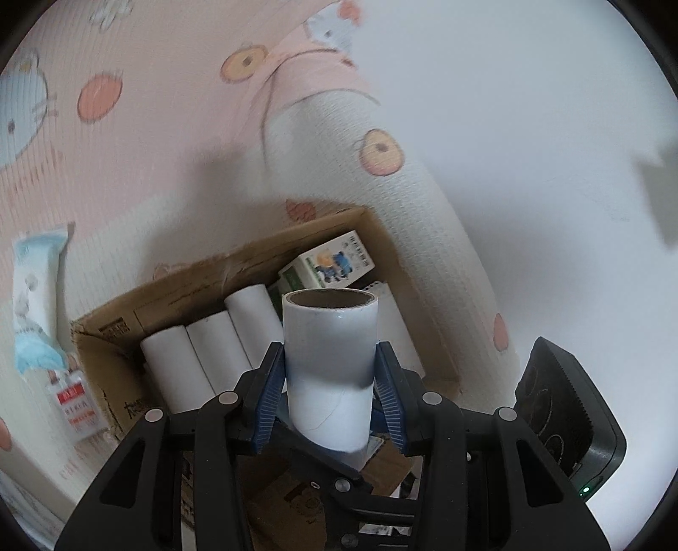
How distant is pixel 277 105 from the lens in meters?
0.29

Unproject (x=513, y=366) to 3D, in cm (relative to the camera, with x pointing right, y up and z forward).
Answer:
(24.1, -11.6, 28.1)

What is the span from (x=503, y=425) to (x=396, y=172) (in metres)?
0.27

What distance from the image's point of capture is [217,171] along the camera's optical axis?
36.4cm

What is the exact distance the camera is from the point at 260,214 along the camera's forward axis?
37.7 centimetres

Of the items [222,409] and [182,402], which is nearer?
[222,409]

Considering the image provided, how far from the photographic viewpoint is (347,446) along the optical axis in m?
0.11

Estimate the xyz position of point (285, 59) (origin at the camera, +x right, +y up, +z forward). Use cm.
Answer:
(-7.0, 30.8, 25.9)

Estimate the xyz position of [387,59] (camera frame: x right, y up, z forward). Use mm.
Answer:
(74, 317, 267)

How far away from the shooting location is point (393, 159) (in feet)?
0.88

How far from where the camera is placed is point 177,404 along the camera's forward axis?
17.5 centimetres

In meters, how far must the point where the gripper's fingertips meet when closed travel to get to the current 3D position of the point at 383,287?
0.16

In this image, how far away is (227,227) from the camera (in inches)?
14.10

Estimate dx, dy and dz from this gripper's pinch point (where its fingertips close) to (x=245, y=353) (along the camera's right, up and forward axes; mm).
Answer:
(-77, -27, 77)

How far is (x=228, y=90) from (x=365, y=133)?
0.739 ft

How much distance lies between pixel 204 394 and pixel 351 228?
0.732 feet

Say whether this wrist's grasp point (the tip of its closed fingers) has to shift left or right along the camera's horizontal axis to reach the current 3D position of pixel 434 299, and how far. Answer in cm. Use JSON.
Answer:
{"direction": "right", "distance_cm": 11.1}

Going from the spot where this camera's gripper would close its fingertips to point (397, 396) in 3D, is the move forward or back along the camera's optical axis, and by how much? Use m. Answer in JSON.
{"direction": "back", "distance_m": 0.048}

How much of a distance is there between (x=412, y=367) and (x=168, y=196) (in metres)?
0.41

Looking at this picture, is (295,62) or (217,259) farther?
(295,62)

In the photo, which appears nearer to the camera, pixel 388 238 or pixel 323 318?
pixel 323 318

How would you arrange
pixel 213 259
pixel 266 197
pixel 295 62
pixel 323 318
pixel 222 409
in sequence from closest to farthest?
1. pixel 222 409
2. pixel 323 318
3. pixel 213 259
4. pixel 295 62
5. pixel 266 197

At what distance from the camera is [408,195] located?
0.873 ft

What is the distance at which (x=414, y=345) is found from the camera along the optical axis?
294 mm

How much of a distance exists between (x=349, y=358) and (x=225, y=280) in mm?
135

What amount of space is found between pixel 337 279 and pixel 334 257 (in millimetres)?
22

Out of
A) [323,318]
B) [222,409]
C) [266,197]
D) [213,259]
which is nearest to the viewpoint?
[222,409]
